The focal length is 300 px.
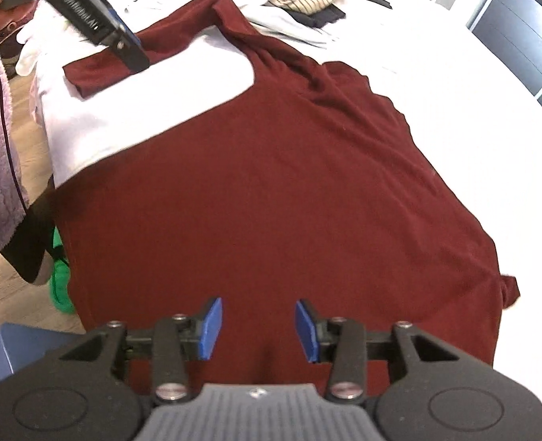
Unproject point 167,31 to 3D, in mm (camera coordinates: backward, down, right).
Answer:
(-304, -242, -129)

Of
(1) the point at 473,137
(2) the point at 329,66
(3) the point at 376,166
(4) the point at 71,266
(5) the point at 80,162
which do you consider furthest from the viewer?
(1) the point at 473,137

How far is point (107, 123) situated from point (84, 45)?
201 millimetres

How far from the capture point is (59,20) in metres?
0.299

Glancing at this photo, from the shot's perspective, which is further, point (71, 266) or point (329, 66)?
point (329, 66)

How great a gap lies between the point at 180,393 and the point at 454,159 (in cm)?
44.4

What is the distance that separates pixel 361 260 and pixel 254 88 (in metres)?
0.220

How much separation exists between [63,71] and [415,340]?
16.90 inches

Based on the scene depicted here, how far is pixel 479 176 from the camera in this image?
14.57 inches

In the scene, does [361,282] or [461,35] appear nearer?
[361,282]

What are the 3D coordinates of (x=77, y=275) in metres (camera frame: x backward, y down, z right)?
(-0.192, 0.041, -0.150)

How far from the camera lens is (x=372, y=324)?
0.717ft

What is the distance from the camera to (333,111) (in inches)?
12.22

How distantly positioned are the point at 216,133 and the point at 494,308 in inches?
13.43

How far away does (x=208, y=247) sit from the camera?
0.222 m

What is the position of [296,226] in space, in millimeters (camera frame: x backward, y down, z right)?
(-246, 5, 21)

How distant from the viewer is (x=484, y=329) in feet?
0.743

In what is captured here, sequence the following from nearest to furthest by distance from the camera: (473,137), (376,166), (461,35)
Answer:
1. (376,166)
2. (473,137)
3. (461,35)

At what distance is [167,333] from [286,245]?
16.3 centimetres

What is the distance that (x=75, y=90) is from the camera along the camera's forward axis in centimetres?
28.2

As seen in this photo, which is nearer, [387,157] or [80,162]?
[80,162]

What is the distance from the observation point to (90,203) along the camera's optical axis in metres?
0.217

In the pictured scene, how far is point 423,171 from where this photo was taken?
12.35 inches
